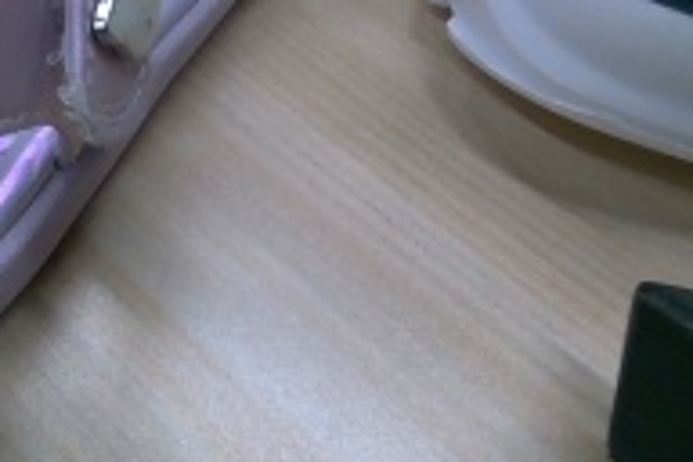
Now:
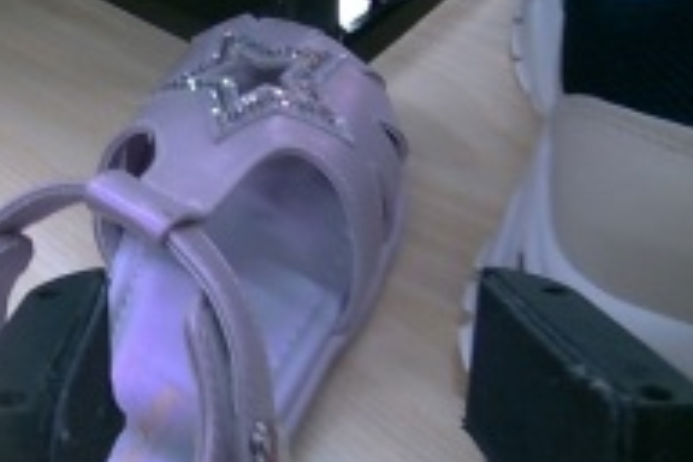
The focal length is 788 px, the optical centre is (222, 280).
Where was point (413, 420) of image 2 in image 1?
[353, 60]
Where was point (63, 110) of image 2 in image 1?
out of view
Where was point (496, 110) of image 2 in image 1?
out of view
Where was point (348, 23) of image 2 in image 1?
out of view
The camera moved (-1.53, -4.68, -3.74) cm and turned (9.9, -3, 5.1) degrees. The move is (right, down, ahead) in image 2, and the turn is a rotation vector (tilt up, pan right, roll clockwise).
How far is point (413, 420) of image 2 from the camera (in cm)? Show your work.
In image 1: (353, 60)
Lens distortion: small
Corrected for the turn = (353, 60) rotated by (-9.9, 3, -5.1) degrees = (377, 188)
Shift in y = 188 - 420 = -232 px
Pixels from centre = 188 - 280 = -92 px
Depth = (focal length · move down - pixels from centre · move ahead) / shift = (788 · (-4.68) - (-92) · (-3.74)) / (-232) = (-3687.84 - 344.08) / (-232) = -4031.92 / (-232) = 17.4 cm
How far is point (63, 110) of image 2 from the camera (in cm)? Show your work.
In image 1: out of view, so can't triangulate
Depth by eye ≈ 25.2 cm
